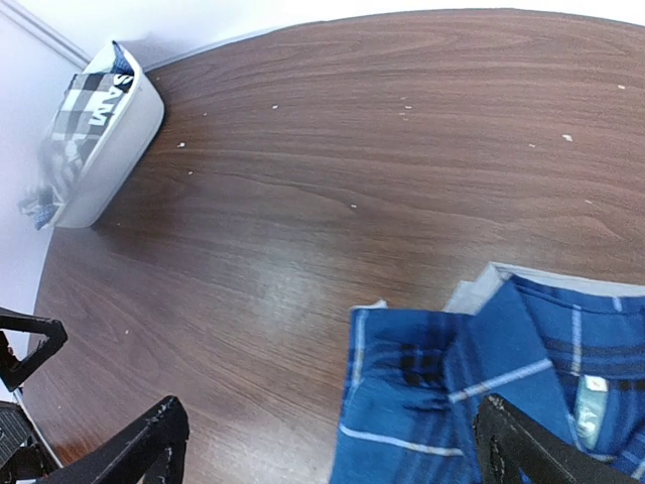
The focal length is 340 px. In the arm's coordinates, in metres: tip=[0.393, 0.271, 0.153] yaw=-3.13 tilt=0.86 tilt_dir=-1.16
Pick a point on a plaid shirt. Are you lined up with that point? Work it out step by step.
Plaid shirt: at (421, 367)
Spot straight below the gripper: (386, 400)
Offset right in the picture ≈ 0.015 m
Offset up in the picture ≈ 0.015 m
Picture right, in the arm's axes = (cos(yaw), sin(yaw)) = (cos(-3.13), sin(-3.13)) = (-1.000, -0.012)
Picture up, in the arm's axes = (-sin(yaw), cos(yaw)) = (0.012, -1.000)
Move = offset right * picture right + offset up * picture up = 0.015 * (-1.000, -0.012) + 0.015 * (0.012, -1.000) = (-0.015, -0.015) m
New position = tip + move = (0.393, 0.271) + (-0.015, -0.015) = (0.378, 0.256) m
Distance to move = sqrt((-0.015)^2 + (-0.015)^2) = 0.021 m
Lined up (within 0.02 m)? 0.021 >= 0.02, so no
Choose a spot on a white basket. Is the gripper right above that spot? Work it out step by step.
White basket: at (135, 123)
Spot straight below the gripper: (386, 400)
Offset right in the picture ≈ -0.308 m
Offset up in the picture ≈ 0.298 m
Picture right, in the arm's axes = (cos(yaw), sin(yaw)) = (cos(-3.13), sin(-3.13)) = (-1.000, -0.012)
Picture up, in the arm's axes = (-sin(yaw), cos(yaw)) = (0.012, -1.000)
Move = offset right * picture right + offset up * picture up = -0.308 * (-1.000, -0.012) + 0.298 * (0.012, -1.000) = (0.312, -0.294) m
New position = tip + move = (0.393, 0.271) + (0.312, -0.294) = (0.705, -0.023) m
Distance to move = sqrt(0.312^2 + (-0.294)^2) = 0.429 m
Lined up (within 0.02 m)? 0.429 >= 0.02, so no
